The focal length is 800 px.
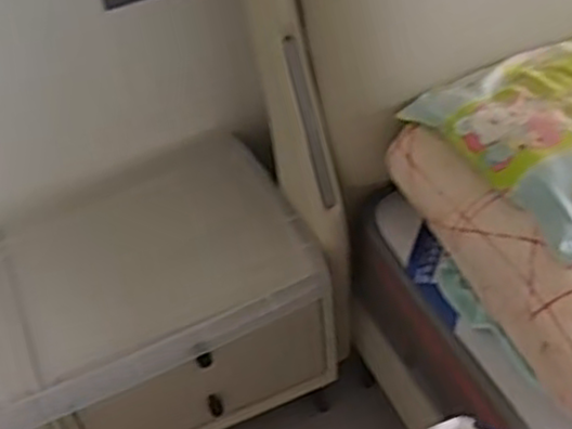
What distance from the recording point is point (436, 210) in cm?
109.5

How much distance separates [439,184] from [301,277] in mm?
273

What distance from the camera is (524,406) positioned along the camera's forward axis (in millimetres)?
1039

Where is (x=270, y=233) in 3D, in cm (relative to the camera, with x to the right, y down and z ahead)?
(-2.5, 3.1, 129.6)

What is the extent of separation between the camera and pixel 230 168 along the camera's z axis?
141.6cm

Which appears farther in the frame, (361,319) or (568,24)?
(361,319)

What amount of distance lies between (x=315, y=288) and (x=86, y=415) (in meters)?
0.434

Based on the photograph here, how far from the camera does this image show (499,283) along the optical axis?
1008 mm

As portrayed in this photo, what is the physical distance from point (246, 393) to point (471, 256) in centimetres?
54.0

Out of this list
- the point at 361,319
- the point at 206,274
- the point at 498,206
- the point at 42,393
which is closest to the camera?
the point at 498,206

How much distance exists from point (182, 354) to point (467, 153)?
0.515m

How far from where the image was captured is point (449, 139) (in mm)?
1060

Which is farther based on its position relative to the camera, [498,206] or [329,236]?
[329,236]

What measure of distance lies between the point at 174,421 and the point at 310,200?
0.460 m

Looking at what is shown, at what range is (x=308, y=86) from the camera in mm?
1162

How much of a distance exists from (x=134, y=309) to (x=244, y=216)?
0.781 feet

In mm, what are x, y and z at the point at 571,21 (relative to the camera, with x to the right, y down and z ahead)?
(419, -283, 1197)

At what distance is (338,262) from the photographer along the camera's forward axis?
1314 mm

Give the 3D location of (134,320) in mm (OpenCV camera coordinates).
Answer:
(-233, 163, 1235)

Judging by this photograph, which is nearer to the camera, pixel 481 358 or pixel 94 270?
pixel 481 358

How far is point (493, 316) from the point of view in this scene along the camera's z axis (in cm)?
111.5

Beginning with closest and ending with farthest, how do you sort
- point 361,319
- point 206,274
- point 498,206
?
point 498,206 → point 206,274 → point 361,319

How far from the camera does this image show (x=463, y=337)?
1137mm
